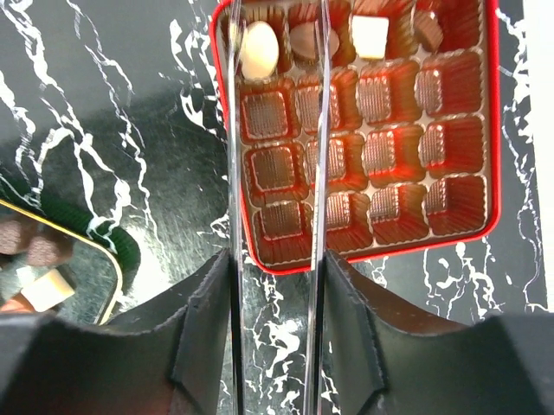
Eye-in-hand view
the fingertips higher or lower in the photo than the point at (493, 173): lower
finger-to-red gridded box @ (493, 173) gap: 18.4 cm
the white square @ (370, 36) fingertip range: 18.9 cm
